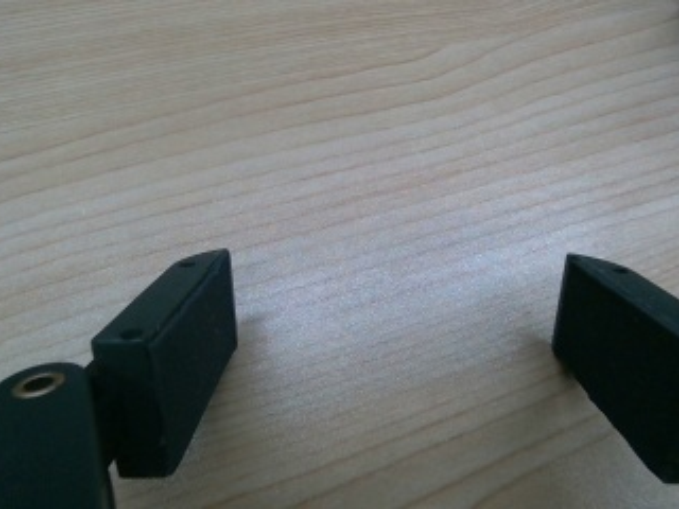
What is the depth value of the surface at x=357, y=283, in m?
0.119 m

How far back from the lens is the surface at x=200, y=389, in m?
0.078 m

Depth comparison between the surface at x=366, y=272 and the surface at x=387, y=482: which is farther?
The surface at x=366, y=272

Relative to the camera, is the surface at x=90, y=367 farther off than the surface at x=310, y=215? (yes/no)
No

What distance is the surface at x=474, y=293 from the camera at, in m?
0.117 m

What is the true 3D distance from the surface at x=474, y=293 to the surface at x=366, y=272, in m?
0.028 m

